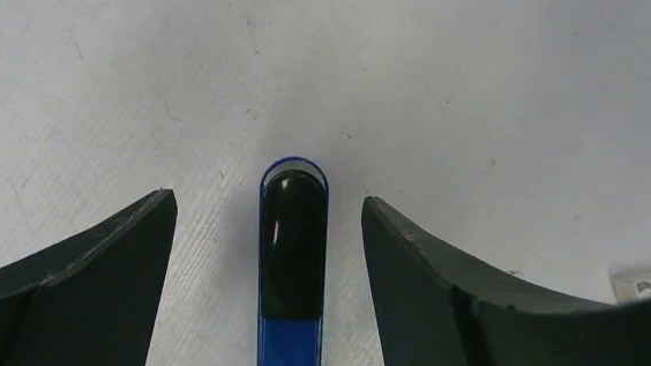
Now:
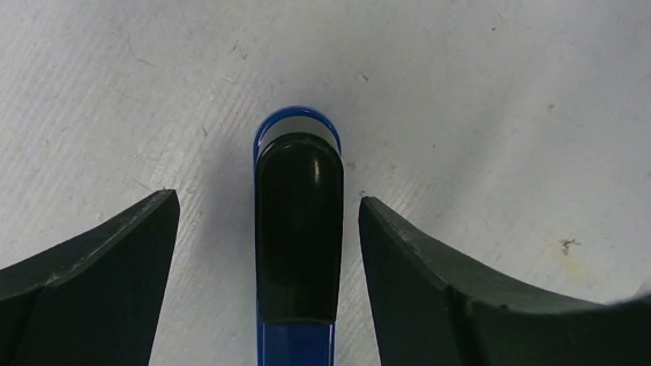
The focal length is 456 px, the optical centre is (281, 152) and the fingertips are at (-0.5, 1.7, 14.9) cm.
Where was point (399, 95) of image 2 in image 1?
[375, 150]
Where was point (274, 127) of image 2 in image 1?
[276, 168]
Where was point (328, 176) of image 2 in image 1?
[316, 203]
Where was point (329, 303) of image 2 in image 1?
[317, 305]
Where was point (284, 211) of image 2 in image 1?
[283, 226]
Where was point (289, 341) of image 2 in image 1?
[284, 334]
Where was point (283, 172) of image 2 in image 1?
[282, 198]
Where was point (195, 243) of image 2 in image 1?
[209, 265]
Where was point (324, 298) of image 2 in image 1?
[314, 299]
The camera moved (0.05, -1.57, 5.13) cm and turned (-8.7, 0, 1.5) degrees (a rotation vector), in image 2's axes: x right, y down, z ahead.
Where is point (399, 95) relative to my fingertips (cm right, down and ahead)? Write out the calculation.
In image 1: (375, 150)
Lens distortion: small
With the camera's turn undone = (375, 150) rotated by (8.7, 0, -1.5) degrees = (375, 78)
Parallax in x = 375 - 399 = -24 px
Pixels from centre = 375 - 281 = 94 px
Depth = (focal length · move right - pixels from centre · move ahead) / parallax = (456 · 0.05 - 94 · 5.13) / (-24) = (22.8 - 482.22) / (-24) = -459.42 / (-24) = 19.1 cm
Right of the camera = (x - centre x) · depth / focal length = (399 - 281) · 19.1 / 456 = 4.9 cm
Down from the camera = (y - centre y) · depth / focal length = (95 - 152) · 19.1 / 456 = -2.4 cm
From the fingertips = (right, down, depth) - fingertips = (4.9, -2.4, 19.1) - (-0.5, 1.7, 14.9) = (5.4, -4.1, 4.2) cm
Between the fingers? no
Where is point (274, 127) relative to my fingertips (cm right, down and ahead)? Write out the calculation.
In image 1: (276, 168)
Lens distortion: small
With the camera's turn undone = (276, 168) rotated by (8.7, 0, -1.5) degrees = (275, 99)
Parallax in y = 99 - 127 = -28 px
Pixels from centre = 99 - 152 = -53 px
Depth = (focal length · move down - pixels from centre · move ahead) / parallax = (456 · (-1.57) - (-53) · 5.13) / (-28) = (-715.92 - (-271.89)) / (-28) = -444.03 / (-28) = 15.9 cm
Right of the camera = (x - centre x) · depth / focal length = (274 - 281) · 15.9 / 456 = -0.2 cm
Down from the camera = (y - centre y) · depth / focal length = (127 - 152) · 15.9 / 456 = -0.9 cm
From the fingertips = (right, down, depth) - fingertips = (-0.2, -0.9, 15.9) - (-0.5, 1.7, 14.9) = (0.3, -2.6, 1.0) cm
Between the fingers? no
